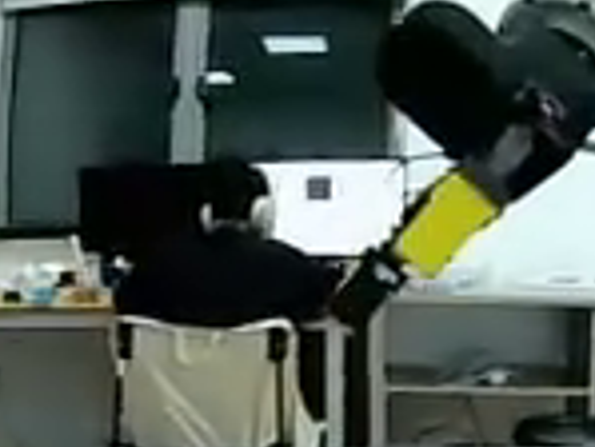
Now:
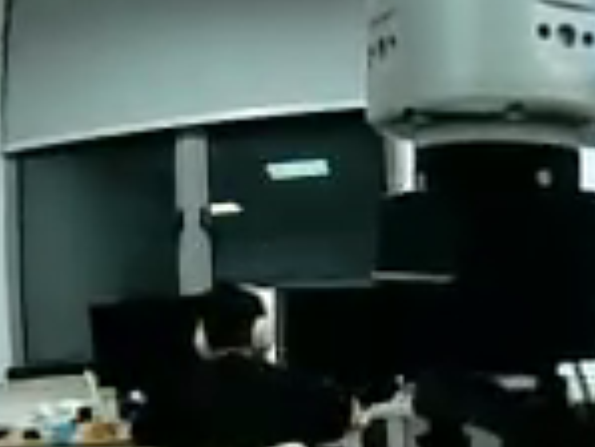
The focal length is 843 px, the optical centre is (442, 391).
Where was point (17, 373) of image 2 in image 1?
[0, 232]
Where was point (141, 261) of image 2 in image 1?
[133, 126]
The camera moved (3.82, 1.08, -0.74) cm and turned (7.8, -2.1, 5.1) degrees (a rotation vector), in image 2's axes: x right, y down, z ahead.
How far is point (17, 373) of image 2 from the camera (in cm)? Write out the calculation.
In image 1: (0, 232)
Lens distortion: too large to triangulate
Estimated depth ≈ 286.9 cm
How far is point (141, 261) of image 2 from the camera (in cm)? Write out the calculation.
In image 1: (133, 126)
Lens distortion: too large to triangulate
Estimated depth ≈ 297.4 cm
